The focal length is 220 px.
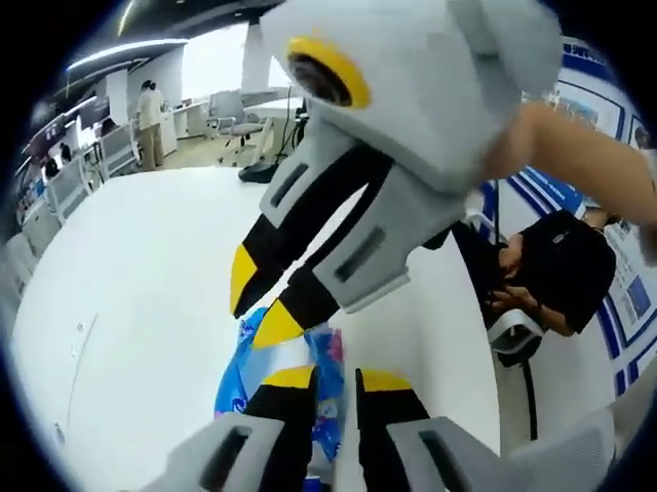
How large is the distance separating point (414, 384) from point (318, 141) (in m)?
0.229

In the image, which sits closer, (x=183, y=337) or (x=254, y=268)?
(x=254, y=268)

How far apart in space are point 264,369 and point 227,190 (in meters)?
0.389

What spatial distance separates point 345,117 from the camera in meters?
0.061

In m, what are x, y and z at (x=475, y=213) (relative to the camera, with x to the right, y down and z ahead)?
(0.620, -0.240, 0.817)

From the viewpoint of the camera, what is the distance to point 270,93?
2737 millimetres

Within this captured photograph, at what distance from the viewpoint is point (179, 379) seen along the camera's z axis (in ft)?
0.503

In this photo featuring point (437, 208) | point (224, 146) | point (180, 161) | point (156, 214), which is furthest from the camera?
point (224, 146)

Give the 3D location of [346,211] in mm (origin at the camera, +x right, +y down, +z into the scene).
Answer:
(14, -100, 384)

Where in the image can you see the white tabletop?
(134, 278)

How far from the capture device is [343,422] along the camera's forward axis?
0.162 m

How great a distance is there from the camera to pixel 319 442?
0.396ft

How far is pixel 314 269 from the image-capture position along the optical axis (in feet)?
0.301

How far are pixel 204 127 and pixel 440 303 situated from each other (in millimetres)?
4304

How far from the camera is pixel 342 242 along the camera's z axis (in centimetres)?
8.6

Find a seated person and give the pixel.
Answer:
[554,272]

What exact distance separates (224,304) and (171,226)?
0.700ft

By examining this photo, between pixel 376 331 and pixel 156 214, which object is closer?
pixel 376 331

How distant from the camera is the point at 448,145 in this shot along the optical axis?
45 mm
